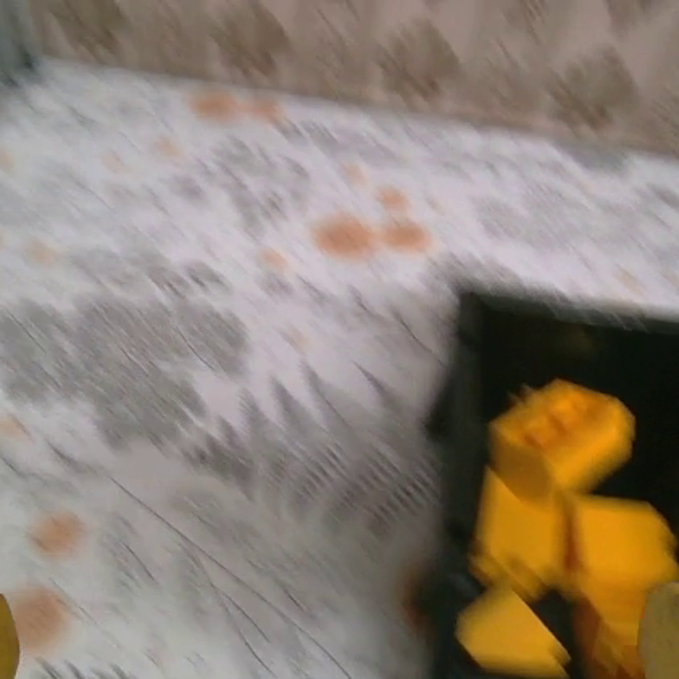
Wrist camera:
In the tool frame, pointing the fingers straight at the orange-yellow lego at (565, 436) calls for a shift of 10.2 centimeters right and 6.0 centimeters down.
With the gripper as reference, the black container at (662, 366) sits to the right.
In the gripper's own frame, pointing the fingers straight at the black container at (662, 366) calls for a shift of 15.9 centimeters right and 4.6 centimeters down.
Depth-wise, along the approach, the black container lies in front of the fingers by 19.8 centimeters.
